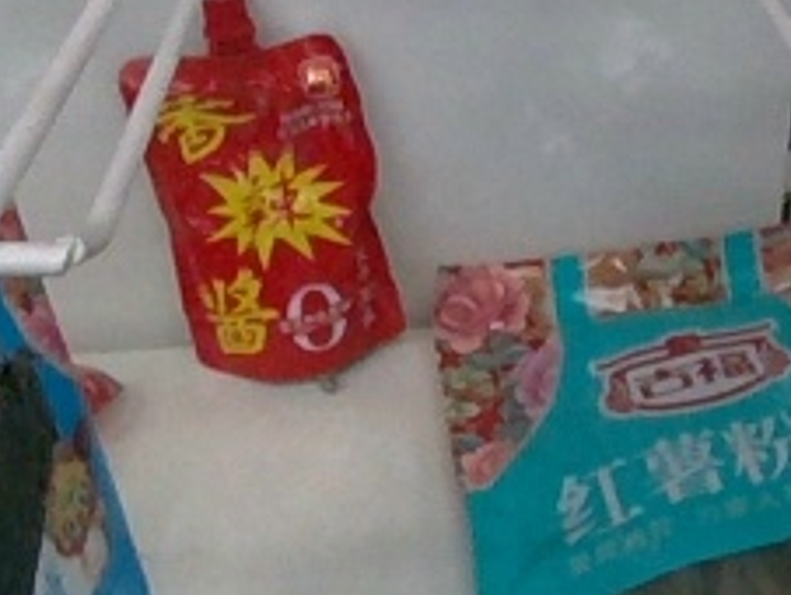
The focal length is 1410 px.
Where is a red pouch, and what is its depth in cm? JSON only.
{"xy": [264, 155], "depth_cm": 58.4}
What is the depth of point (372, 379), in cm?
62.0
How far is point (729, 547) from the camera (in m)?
0.474
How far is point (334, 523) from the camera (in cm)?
54.8
